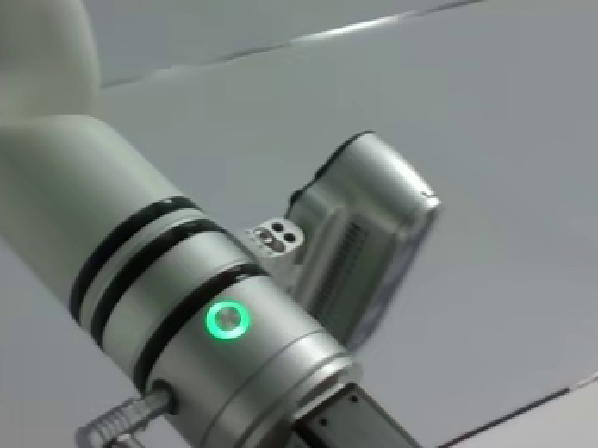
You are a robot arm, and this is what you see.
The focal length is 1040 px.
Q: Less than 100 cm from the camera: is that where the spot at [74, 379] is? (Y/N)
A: Y
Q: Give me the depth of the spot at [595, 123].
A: About 85.4 cm.
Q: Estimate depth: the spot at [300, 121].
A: I'd estimate 71.1 cm.
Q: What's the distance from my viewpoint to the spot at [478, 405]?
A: Maybe 89.8 cm.
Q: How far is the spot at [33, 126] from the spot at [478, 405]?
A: My estimate is 69.8 cm.
